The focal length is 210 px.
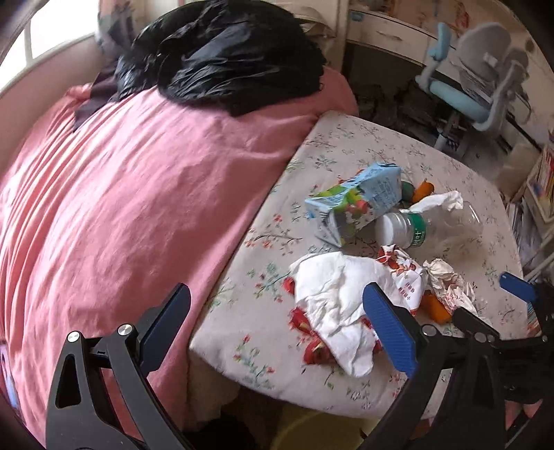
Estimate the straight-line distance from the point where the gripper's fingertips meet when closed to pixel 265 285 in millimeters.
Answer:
68

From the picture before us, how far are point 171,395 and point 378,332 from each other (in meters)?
0.187

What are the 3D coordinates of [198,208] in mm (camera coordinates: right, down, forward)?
(-81, -17, 215)

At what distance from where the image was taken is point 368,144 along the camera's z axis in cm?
35.0

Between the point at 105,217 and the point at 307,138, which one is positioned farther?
the point at 307,138

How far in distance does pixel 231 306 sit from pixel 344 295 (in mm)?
98

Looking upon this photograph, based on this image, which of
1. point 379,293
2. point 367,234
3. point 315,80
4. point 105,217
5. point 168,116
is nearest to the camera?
point 379,293

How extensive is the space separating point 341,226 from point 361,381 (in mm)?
145

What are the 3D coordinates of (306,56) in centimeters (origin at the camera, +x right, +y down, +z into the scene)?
(7.9, -43.0, 41.3)

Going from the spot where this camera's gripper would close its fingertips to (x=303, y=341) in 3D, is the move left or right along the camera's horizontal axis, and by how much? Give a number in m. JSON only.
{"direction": "right", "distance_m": 0.025}

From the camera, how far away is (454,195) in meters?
0.171

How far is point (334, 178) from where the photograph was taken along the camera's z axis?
0.289 meters

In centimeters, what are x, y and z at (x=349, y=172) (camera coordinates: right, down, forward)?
(11.0, -8.0, 29.9)

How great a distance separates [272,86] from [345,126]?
0.539 ft

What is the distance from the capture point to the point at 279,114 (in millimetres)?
335

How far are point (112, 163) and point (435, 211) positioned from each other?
1.427ft

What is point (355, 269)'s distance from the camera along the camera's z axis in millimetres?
173

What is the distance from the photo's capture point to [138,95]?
42.3 centimetres

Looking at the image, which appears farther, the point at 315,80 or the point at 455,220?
the point at 315,80

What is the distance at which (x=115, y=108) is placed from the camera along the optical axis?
39.6 centimetres

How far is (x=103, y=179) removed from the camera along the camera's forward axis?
21.7cm

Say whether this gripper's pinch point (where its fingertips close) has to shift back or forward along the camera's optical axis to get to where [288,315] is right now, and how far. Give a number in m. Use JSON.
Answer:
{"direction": "forward", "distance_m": 0.047}

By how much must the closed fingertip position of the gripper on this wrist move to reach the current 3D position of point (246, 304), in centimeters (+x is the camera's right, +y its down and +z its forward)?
(-2.6, 3.6, 5.1)

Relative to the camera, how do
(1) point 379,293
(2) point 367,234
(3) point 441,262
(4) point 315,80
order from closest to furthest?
(1) point 379,293
(3) point 441,262
(2) point 367,234
(4) point 315,80

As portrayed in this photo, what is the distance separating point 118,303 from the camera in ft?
0.462

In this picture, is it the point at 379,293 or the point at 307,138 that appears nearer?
the point at 379,293

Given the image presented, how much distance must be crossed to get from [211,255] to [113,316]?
0.117 m
